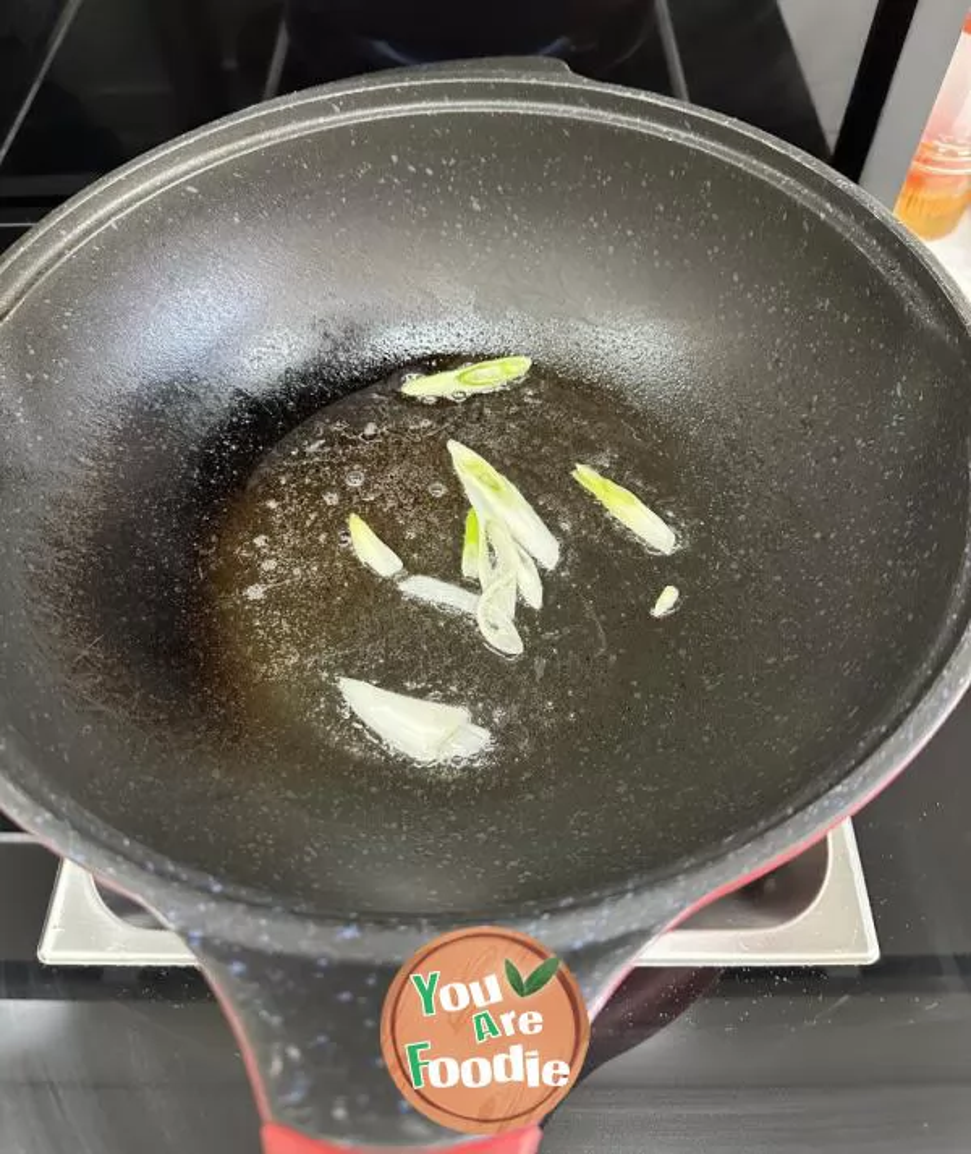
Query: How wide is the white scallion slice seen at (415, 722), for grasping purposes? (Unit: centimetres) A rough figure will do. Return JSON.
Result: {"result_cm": 2}
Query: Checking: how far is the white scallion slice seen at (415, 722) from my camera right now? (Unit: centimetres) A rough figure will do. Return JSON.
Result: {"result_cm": 50}
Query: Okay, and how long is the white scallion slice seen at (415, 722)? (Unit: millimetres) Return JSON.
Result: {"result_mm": 48}
